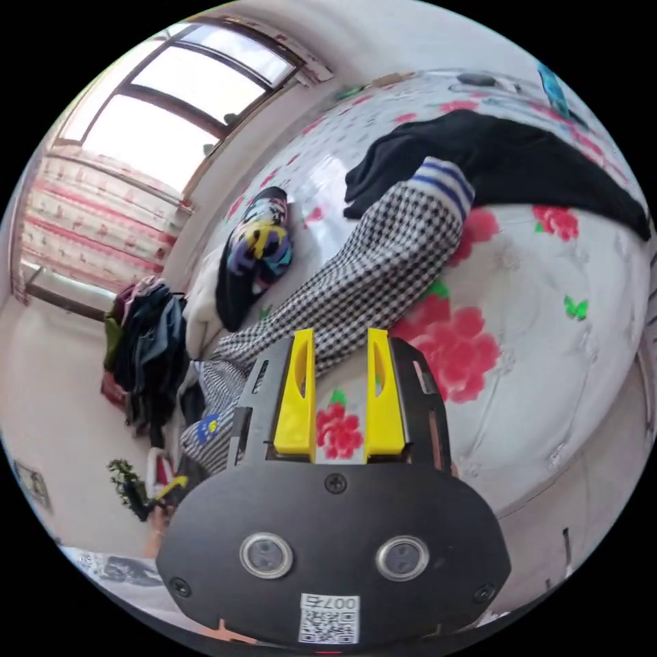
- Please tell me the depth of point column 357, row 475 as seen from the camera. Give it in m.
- Estimated at 0.046 metres.
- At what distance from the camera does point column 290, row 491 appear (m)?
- 0.043 metres or so.
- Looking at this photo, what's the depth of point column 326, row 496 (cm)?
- Close to 4.2 centimetres.
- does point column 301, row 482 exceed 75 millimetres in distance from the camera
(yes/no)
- No.
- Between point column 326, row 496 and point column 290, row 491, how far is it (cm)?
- Looks like 1.0 centimetres.
